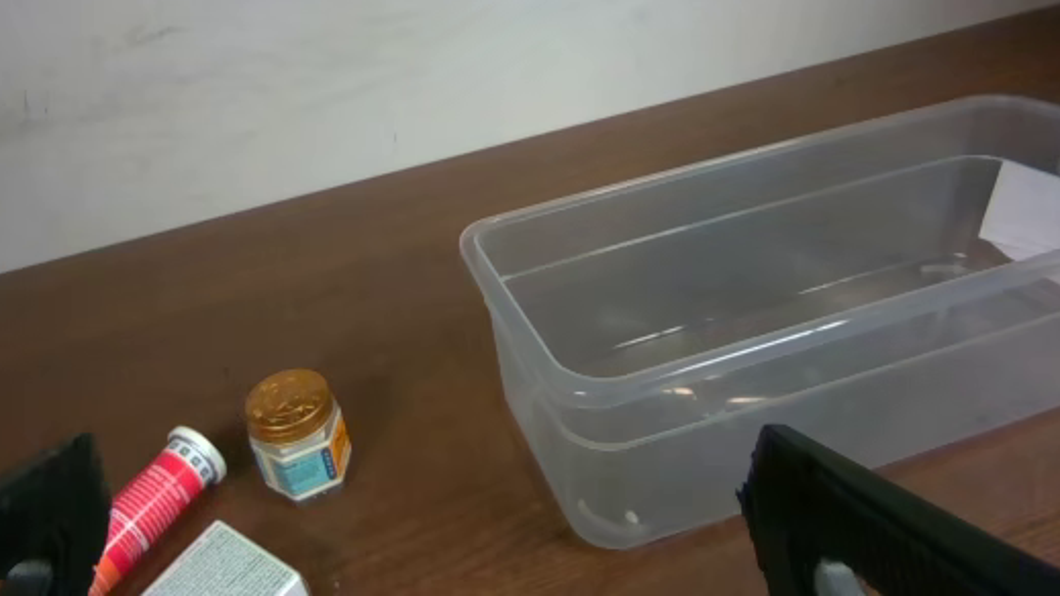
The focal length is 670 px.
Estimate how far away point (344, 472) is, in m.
0.317
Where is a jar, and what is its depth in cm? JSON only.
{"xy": [293, 411], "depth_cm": 29.5}
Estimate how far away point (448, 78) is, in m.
0.628
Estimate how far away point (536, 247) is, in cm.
32.5
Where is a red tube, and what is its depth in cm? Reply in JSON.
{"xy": [188, 466], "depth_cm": 30.8}
